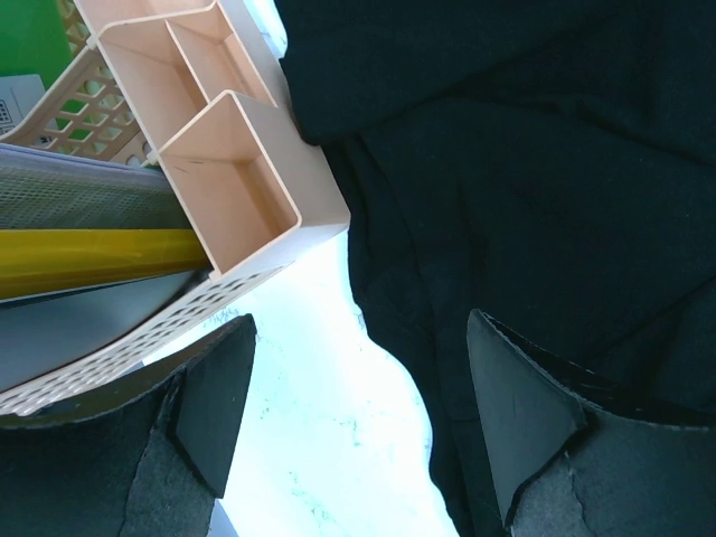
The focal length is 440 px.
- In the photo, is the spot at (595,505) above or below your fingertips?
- The spot at (595,505) appears below the fingertips in the photo.
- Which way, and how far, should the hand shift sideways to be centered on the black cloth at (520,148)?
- Maybe 9.2cm right.
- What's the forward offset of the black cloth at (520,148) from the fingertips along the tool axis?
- Approximately 13.4cm.
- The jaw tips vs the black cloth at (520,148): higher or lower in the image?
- The jaw tips are lower in the image.
